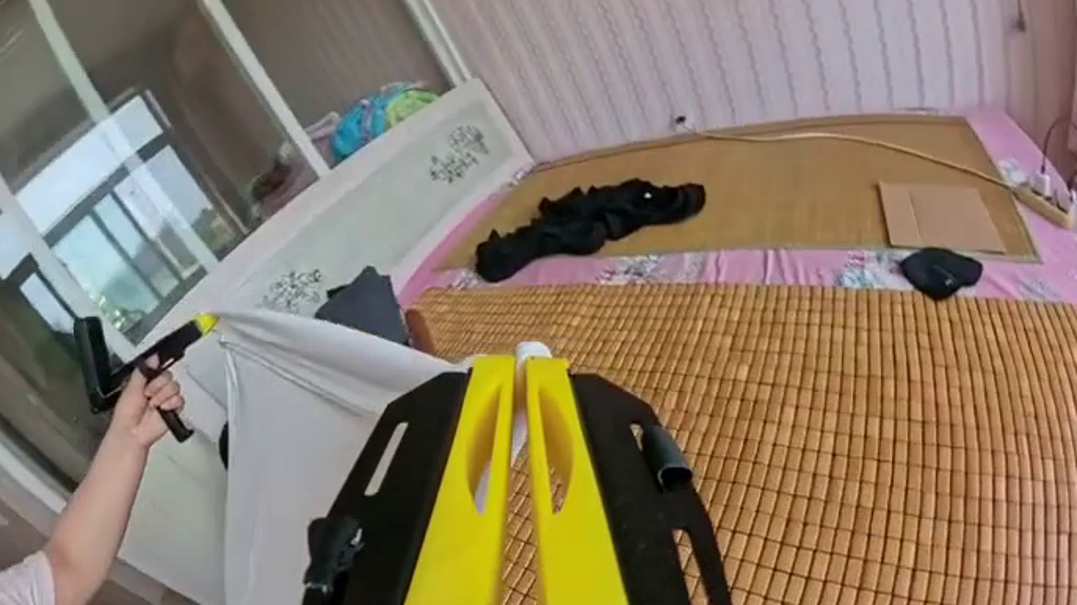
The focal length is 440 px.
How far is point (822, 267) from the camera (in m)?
0.74
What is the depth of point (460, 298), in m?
1.30
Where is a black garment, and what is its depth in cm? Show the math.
Pixel: (577, 224)
Endpoints: (475, 259), (691, 183)
Size in pixels = sqrt((691 - 475)^2 + (259 - 183)^2) = 229 px
Physical size ≈ 67.9 cm
Depth = focal length * physical size / size in pixels = 440 * 67.9 / 229 = 130.5 cm
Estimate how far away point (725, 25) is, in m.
1.16
